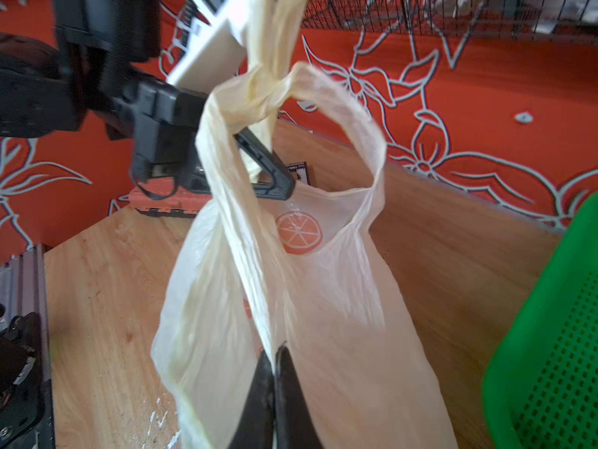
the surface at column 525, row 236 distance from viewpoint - 17.1in
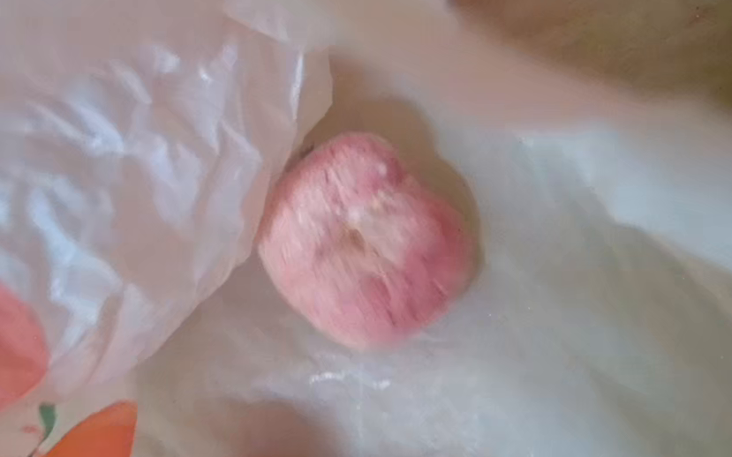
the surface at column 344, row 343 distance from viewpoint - 8.5in
